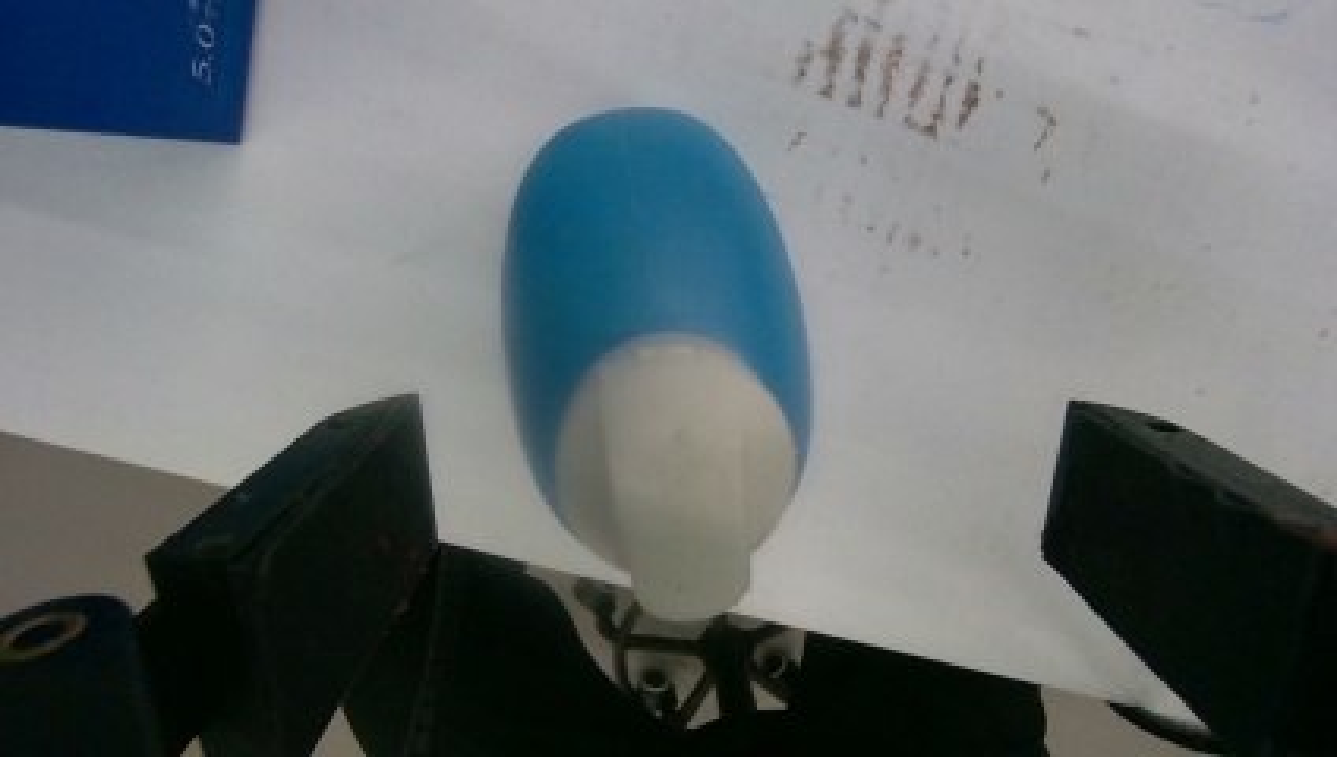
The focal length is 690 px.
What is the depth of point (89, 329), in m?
0.26
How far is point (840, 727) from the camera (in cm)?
47.8
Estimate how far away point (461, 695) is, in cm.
45.9
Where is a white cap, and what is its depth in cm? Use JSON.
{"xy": [676, 443], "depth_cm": 8.6}
